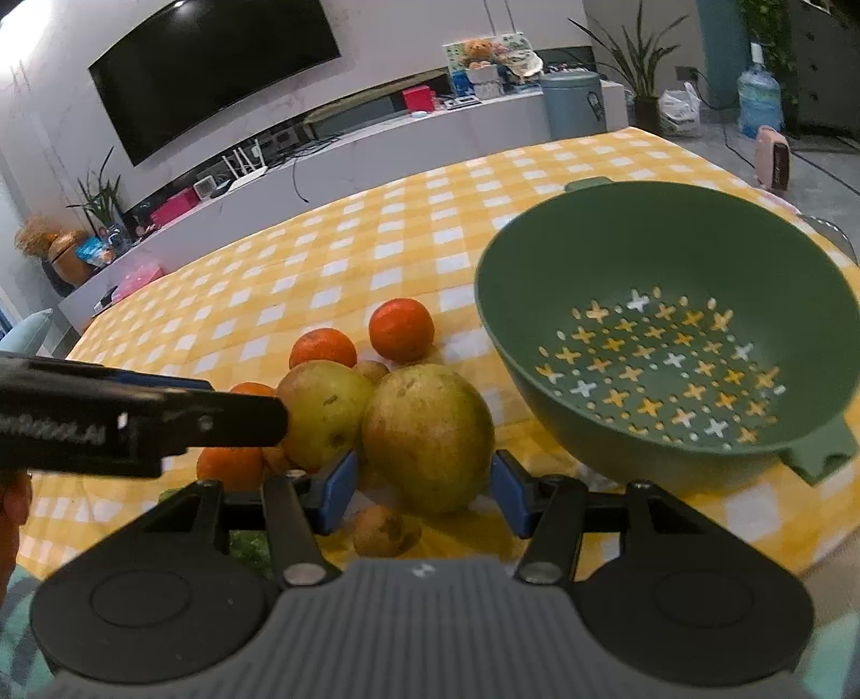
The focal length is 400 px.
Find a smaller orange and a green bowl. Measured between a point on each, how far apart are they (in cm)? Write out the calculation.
Smaller orange: pixel (323, 343), depth ~ 25.5 cm
Green bowl: pixel (679, 336), depth ~ 22.3 cm
Offset across the image ~ 23.0 cm
Depth offset = 25.5 - 22.3 = 3.2 cm
Distance = sqrt(offset across the image**2 + depth offset**2) = sqrt(23.0**2 + 3.2**2) = 23.2 cm
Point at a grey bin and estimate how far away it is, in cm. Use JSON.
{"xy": [571, 95], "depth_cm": 121.9}
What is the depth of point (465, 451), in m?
0.159
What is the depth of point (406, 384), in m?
0.169
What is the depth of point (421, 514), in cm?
19.2
